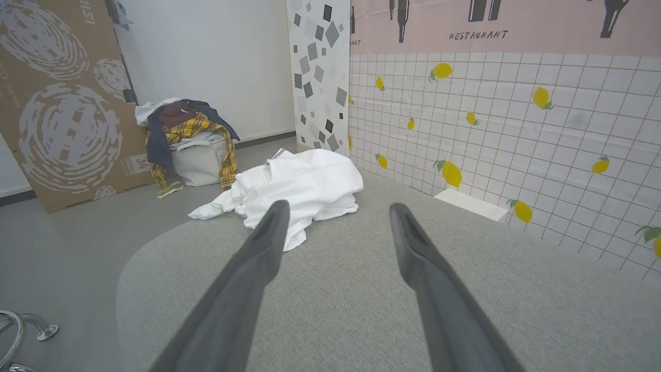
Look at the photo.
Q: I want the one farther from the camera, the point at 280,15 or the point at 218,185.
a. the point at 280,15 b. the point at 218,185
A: a. the point at 280,15
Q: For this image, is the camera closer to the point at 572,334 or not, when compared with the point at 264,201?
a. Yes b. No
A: a. Yes
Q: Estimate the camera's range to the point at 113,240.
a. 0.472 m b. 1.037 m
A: b. 1.037 m
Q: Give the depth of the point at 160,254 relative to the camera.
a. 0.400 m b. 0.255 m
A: a. 0.400 m
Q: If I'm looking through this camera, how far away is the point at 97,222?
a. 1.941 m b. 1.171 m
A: b. 1.171 m
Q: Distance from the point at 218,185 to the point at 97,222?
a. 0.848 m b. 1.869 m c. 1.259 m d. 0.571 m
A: d. 0.571 m
